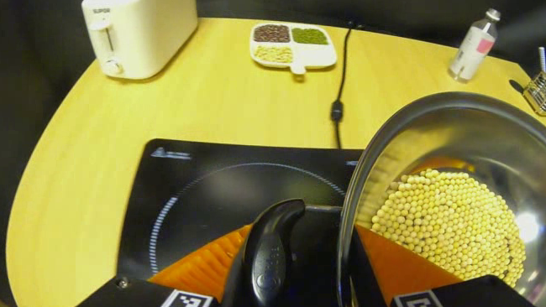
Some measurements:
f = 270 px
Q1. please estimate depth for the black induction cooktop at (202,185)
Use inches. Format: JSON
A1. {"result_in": 10.0}

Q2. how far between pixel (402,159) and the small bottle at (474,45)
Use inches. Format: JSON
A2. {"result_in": 16.1}

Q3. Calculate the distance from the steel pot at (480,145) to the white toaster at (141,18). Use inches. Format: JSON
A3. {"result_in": 17.7}

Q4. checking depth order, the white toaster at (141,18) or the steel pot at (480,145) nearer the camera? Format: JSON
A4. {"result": "steel pot"}

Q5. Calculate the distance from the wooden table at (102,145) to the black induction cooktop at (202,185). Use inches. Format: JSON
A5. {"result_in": 7.7}

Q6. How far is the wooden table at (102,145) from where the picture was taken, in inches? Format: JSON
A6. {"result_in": 13.0}

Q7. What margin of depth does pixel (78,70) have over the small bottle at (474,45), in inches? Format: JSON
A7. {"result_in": 6.0}

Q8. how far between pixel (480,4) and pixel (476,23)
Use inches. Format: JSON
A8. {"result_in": 5.8}

